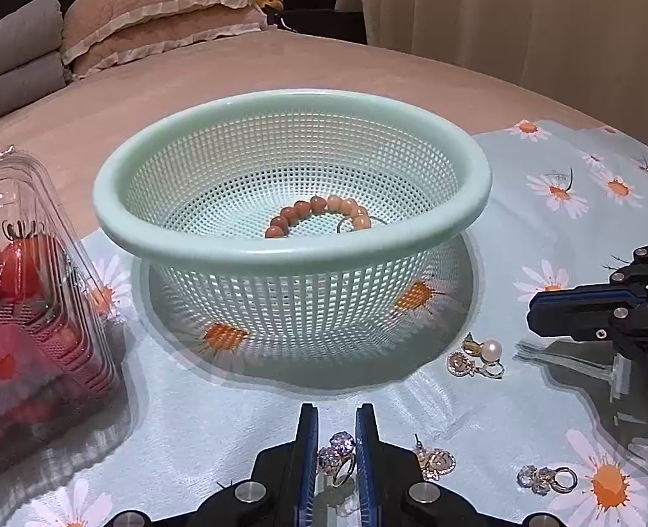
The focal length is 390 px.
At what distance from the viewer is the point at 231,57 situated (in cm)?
78.9

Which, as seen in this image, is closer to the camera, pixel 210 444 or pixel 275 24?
pixel 210 444

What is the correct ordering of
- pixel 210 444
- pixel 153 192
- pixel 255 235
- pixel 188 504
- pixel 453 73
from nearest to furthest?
pixel 188 504, pixel 210 444, pixel 153 192, pixel 255 235, pixel 453 73

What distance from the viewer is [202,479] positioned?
13.8 centimetres

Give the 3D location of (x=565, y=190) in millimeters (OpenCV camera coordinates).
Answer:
(223, -76, 316)

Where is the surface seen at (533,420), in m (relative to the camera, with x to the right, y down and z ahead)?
(0.100, 0.071, 0.157)

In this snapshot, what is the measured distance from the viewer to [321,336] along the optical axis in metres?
0.193

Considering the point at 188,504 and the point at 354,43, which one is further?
the point at 354,43

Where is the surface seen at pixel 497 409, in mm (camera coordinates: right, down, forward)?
(83, 67, 165)

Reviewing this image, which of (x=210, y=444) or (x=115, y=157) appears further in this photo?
(x=115, y=157)

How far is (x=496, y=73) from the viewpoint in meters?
1.174

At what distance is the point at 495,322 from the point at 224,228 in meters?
0.187

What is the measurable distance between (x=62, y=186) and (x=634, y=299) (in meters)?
0.464

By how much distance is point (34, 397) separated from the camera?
129 millimetres

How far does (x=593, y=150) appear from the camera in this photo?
0.383 m

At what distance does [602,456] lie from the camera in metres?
0.135

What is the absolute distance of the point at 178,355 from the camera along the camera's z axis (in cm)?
18.3

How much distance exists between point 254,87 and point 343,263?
0.507 m

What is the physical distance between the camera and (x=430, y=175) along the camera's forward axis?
242 millimetres

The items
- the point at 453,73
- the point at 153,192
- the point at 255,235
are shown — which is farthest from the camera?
the point at 453,73

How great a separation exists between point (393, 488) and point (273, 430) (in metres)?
0.091

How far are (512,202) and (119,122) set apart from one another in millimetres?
499

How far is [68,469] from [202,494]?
0.071 metres
